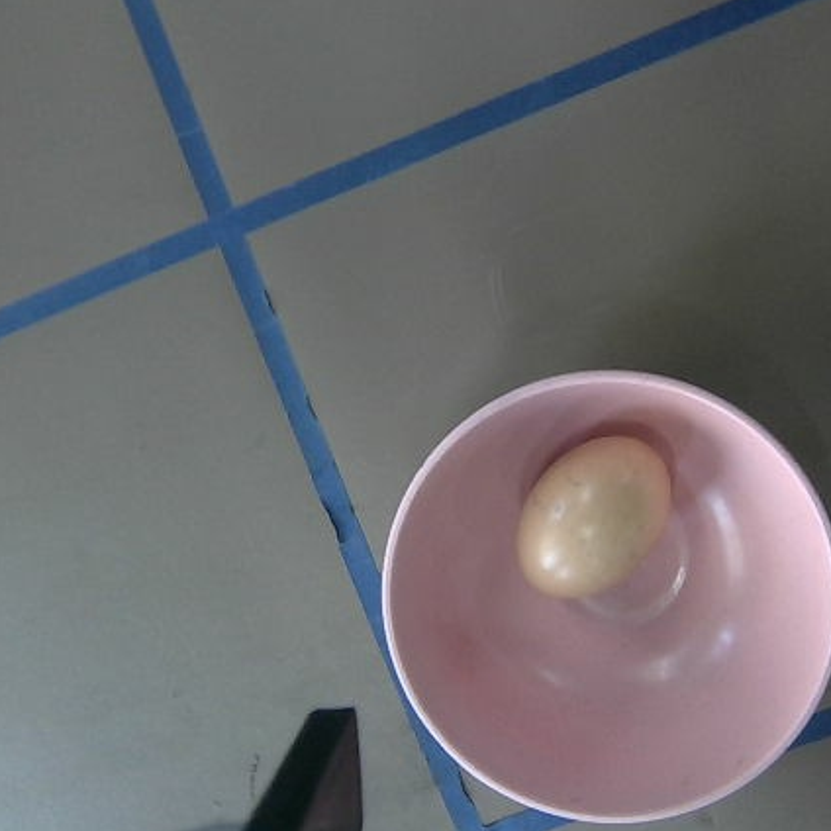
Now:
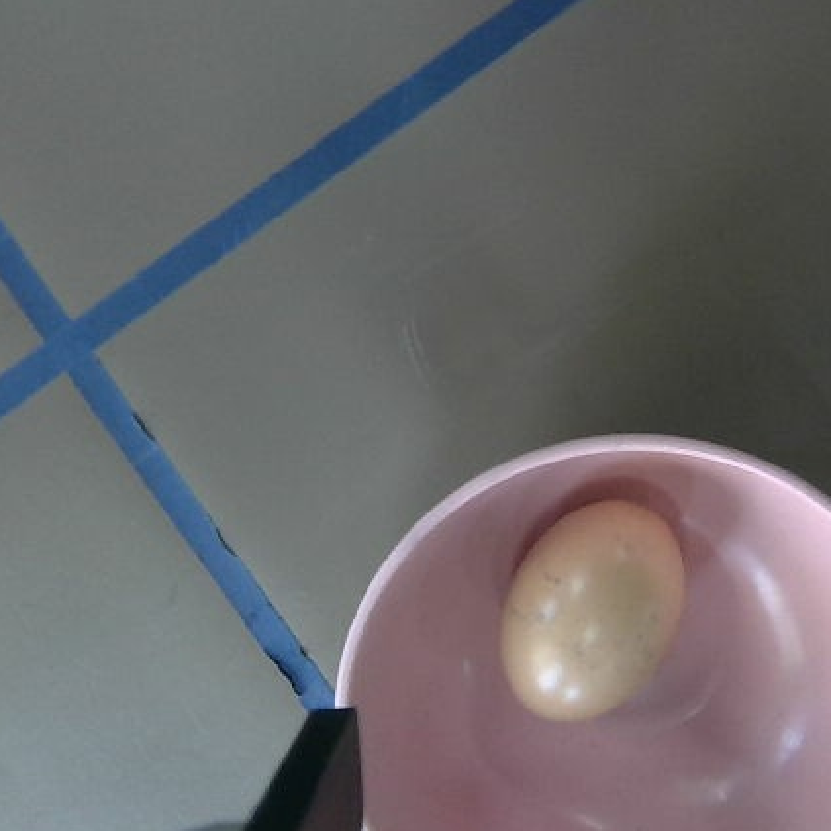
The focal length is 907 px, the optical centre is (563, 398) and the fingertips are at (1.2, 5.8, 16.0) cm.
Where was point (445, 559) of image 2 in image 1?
[489, 449]
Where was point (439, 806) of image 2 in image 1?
[443, 639]
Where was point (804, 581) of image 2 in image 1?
[758, 528]
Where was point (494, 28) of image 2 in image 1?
[615, 57]
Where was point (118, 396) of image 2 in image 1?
[256, 274]
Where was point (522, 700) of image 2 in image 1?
[524, 572]
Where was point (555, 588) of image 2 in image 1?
[572, 491]
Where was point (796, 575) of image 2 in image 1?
[753, 522]
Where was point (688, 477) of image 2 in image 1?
[689, 428]
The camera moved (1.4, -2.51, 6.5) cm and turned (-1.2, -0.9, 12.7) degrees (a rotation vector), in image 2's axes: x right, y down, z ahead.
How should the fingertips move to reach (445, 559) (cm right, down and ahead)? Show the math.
Match in image 1: (489, 449)
Lens distortion: small
Without the rotation = (489, 449) rotated by (1.2, 0.9, -12.7) degrees = (514, 443)
Parallax in y = 443 - 559 = -116 px
Pixels from centre = 443 - 398 = 45 px
Depth = (focal length * move down - pixels from centre * move ahead) / parallax = (907 * (-2.51) - 45 * 6.5) / (-116) = (-2276.57 - 292.5) / (-116) = -2569.07 / (-116) = 22.1 cm
Right of the camera = (x - centre x) * depth / focal length = (445 - 563) * 22.1 / 907 = -2.9 cm
Down from the camera = (y - centre y) * depth / focal length = (559 - 398) * 22.1 / 907 = 3.9 cm
Offset = (right, down, depth) - fingertips = (-2.9, 3.9, 22.1) - (1.2, 5.8, 16.0) = (-4.1, -1.9, 6.1) cm
Between the fingers? no
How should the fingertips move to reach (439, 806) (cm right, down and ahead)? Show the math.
Match in image 1: (443, 639)
Lens distortion: small
Without the rotation = (443, 639) rotated by (1.2, 0.9, -12.7) degrees = (511, 637)
Parallax in y = 637 - 806 = -169 px
Pixels from centre = 637 - 398 = 239 px
Depth = (focal length * move down - pixels from centre * move ahead) / parallax = (907 * (-2.51) - 239 * 6.5) / (-169) = (-2276.57 - 1553.5) / (-169) = -3830.07 / (-169) = 22.7 cm
Right of the camera = (x - centre x) * depth / focal length = (439 - 563) * 22.7 / 907 = -3.1 cm
Down from the camera = (y - centre y) * depth / focal length = (806 - 398) * 22.7 / 907 = 10.2 cm
Offset = (right, down, depth) - fingertips = (-3.1, 10.2, 22.7) - (1.2, 5.8, 16.0) = (-4.3, 4.4, 6.7) cm
Between the fingers? no
